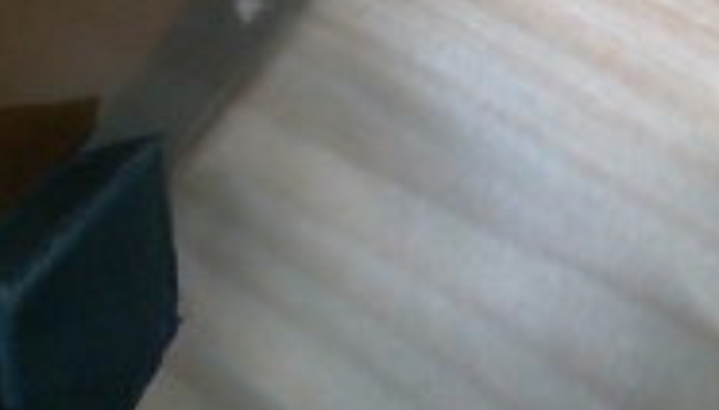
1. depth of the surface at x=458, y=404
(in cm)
It's about 10.8 centimetres away.
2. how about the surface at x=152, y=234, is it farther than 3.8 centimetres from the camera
yes
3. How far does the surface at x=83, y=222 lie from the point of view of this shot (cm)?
Maybe 7.6 centimetres.
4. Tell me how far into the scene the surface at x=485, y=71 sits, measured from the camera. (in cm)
I'd say 13.1 centimetres.
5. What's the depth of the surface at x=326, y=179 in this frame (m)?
Roughly 0.124 metres from the viewpoint.
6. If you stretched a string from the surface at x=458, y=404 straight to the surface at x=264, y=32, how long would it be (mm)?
Looks like 66 millimetres.
